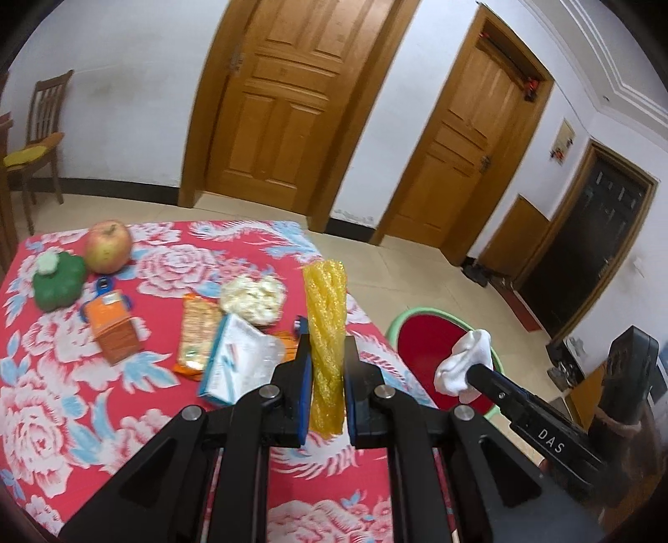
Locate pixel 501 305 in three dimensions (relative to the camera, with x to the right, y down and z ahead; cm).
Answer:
(152.4, 25.9, 191.9)

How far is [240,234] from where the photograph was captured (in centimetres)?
41.2

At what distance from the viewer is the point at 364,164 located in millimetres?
1449

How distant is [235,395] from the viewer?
18.2 centimetres

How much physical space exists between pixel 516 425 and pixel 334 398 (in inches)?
4.57

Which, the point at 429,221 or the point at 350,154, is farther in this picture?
the point at 429,221

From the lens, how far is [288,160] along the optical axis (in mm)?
1576

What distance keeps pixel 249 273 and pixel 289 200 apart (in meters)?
1.512

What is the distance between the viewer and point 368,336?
329 mm

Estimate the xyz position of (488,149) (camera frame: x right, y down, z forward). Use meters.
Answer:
(1.340, -1.077, 1.677)

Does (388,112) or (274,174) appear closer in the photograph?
(388,112)

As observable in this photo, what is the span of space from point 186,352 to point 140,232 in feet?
0.823

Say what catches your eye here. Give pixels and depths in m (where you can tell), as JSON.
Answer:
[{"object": "yellow foam net", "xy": [324, 334]}, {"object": "crumpled paper wad", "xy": [252, 295], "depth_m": 0.262}, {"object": "apple", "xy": [108, 247]}, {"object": "blue-edged packet", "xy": [234, 359], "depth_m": 0.203}, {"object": "orange carton", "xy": [112, 330], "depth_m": 0.157}, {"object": "green pepper toy", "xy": [56, 282]}]

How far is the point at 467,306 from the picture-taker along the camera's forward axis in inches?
66.06

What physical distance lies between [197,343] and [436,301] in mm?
1588

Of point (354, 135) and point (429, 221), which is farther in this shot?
point (429, 221)

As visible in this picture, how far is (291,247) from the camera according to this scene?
43.1 cm

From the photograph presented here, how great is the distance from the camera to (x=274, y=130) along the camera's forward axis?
143.7cm
